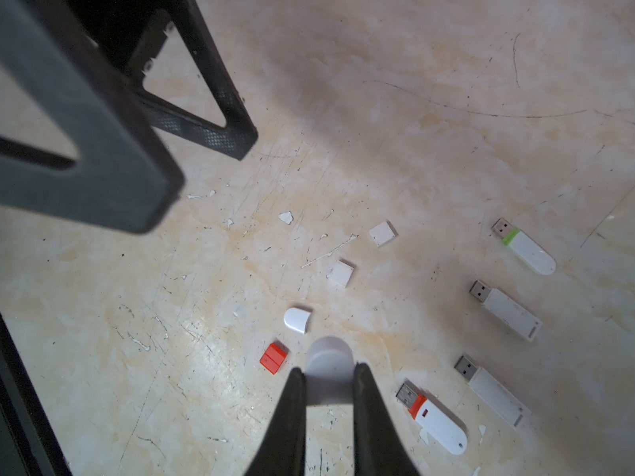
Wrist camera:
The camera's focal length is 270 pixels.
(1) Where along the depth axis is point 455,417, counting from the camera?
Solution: About 20.6 cm
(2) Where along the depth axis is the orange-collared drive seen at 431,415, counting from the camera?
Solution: About 20.2 cm
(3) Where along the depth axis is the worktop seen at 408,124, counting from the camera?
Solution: About 26.1 cm
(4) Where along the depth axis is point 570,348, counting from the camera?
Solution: About 20.6 cm
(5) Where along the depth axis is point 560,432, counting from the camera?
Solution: About 19.6 cm
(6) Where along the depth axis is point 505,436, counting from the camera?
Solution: About 20.0 cm
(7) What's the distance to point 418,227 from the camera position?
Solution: About 23.8 cm
